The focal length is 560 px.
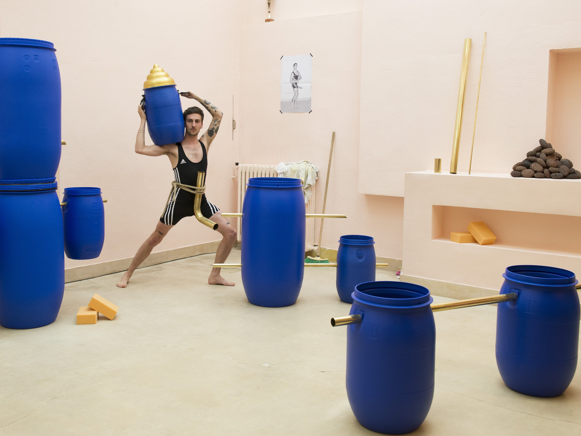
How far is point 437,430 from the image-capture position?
2.24m

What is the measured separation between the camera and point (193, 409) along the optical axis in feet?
7.71

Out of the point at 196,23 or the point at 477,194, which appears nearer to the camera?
the point at 477,194

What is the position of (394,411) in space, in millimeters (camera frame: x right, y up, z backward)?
(388, -728, -2114)

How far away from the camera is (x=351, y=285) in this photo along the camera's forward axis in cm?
400

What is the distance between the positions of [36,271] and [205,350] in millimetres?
1143

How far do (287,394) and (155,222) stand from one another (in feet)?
10.4

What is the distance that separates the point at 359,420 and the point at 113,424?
0.99 meters

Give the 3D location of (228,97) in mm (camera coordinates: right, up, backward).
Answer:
(-684, 1315, -6041)

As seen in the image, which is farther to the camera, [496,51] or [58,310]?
[496,51]

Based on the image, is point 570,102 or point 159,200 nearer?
point 570,102

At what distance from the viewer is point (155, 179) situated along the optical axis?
528 centimetres

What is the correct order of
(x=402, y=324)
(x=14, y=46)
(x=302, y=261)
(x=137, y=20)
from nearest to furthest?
(x=402, y=324), (x=14, y=46), (x=302, y=261), (x=137, y=20)

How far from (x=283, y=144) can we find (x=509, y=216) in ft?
7.90

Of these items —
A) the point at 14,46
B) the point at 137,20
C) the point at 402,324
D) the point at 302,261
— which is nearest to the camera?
the point at 402,324

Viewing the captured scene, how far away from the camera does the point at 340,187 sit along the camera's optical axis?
18.3ft

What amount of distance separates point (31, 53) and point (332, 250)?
11.2 ft

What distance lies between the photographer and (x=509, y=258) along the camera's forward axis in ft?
13.5

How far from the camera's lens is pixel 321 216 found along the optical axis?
4200mm

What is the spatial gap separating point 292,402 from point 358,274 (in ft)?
5.47

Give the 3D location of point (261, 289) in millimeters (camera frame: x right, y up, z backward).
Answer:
(-202, -494, -3842)

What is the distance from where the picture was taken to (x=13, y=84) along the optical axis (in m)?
3.12

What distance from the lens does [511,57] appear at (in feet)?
14.5
